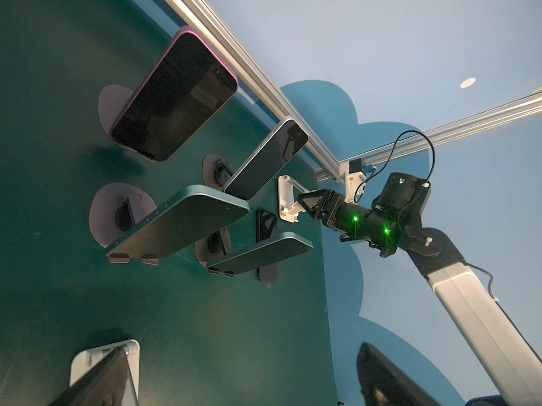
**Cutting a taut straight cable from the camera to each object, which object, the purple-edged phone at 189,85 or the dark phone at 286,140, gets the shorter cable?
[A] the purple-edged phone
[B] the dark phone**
[A] the purple-edged phone

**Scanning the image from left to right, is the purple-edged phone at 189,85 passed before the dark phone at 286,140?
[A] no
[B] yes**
[B] yes

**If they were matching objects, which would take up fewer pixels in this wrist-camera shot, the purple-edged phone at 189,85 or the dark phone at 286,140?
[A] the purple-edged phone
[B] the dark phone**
[B] the dark phone

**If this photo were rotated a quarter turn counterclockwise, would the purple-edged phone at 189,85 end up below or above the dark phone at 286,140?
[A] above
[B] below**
[B] below

